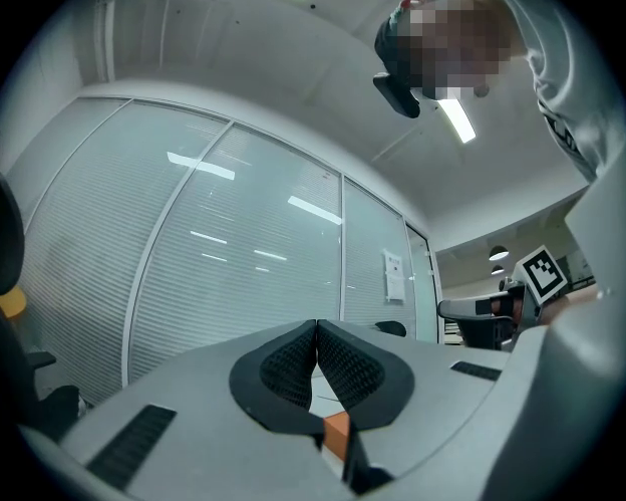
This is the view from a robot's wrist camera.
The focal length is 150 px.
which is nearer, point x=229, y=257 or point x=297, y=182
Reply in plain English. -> Point x=229, y=257, I think.
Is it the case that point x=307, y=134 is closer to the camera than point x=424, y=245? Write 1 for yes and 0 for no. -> 1
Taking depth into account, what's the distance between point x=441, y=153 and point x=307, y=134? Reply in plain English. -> My estimate is 2.71 m.
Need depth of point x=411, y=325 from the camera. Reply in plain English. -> It's roughly 1.46 m from the lens.
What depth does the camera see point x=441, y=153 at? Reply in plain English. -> 2.08 m or so.
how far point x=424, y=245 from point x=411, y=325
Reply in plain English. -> Estimated: 1.74 m.
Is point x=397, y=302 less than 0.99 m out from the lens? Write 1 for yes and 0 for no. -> 0
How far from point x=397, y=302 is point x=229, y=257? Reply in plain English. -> Roughly 1.57 m.
